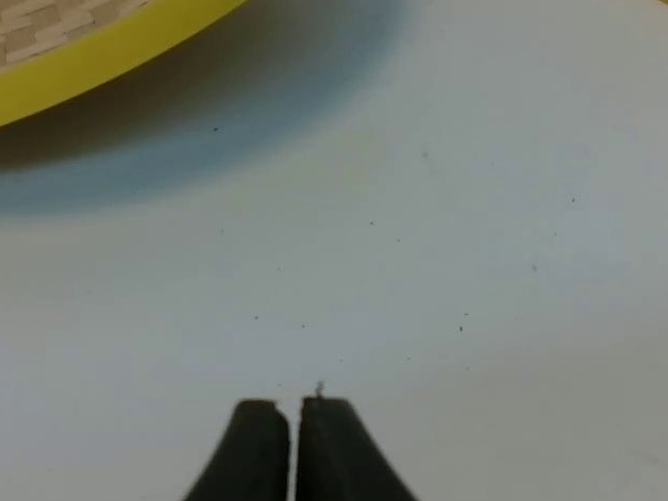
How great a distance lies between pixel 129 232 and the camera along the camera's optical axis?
13.62 inches

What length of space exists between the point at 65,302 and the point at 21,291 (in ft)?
0.06

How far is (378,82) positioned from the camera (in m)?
0.40

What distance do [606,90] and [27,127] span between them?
0.24 meters

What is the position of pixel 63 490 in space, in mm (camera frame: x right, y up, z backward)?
(-76, -68, -268)

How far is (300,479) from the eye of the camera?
104 millimetres

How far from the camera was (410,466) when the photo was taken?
265 mm

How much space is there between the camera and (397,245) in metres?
0.33

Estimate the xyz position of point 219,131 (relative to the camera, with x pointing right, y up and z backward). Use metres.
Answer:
(-0.046, 0.048, -0.387)

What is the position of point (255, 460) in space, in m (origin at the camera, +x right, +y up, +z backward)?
(-0.008, -0.021, -0.097)

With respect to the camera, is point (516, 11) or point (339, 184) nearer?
point (339, 184)

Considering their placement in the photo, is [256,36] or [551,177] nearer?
[551,177]

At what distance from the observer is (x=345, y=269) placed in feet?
1.06

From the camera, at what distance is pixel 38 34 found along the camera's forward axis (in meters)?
0.43

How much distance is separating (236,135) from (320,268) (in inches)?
3.41

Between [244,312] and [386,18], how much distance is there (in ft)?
0.61

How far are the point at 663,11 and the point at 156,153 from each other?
0.22m

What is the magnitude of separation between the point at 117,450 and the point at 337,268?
94mm

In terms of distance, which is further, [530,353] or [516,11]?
[516,11]

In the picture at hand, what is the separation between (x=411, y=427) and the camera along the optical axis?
0.899 feet

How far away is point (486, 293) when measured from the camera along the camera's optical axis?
0.31 m

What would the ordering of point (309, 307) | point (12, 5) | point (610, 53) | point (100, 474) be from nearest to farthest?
1. point (100, 474)
2. point (309, 307)
3. point (610, 53)
4. point (12, 5)

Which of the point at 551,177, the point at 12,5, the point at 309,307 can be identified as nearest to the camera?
the point at 309,307
